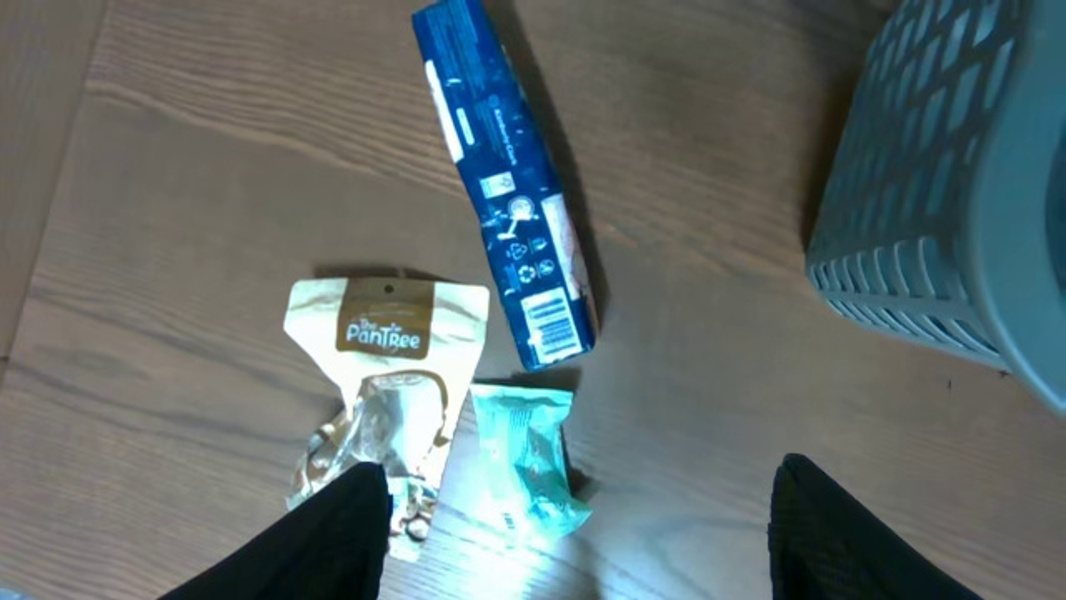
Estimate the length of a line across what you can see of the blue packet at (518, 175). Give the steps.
Actual size ~ 6.3 cm
Opposite edges: (469, 192), (554, 163)
Size in pixels = sqrt((554 - 469)**2 + (192 - 163)**2) = 90 px
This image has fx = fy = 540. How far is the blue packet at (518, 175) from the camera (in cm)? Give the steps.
Distance = focal length * actual size / size in pixels = 540 * 6.3 / 90 = 37.8 cm
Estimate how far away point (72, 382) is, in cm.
48.4
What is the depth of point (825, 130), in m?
0.422
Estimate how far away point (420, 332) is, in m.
0.420
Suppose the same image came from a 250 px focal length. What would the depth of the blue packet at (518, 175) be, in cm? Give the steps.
Distance = focal length * actual size / size in pixels = 250 * 6.3 / 90 = 17.5 cm
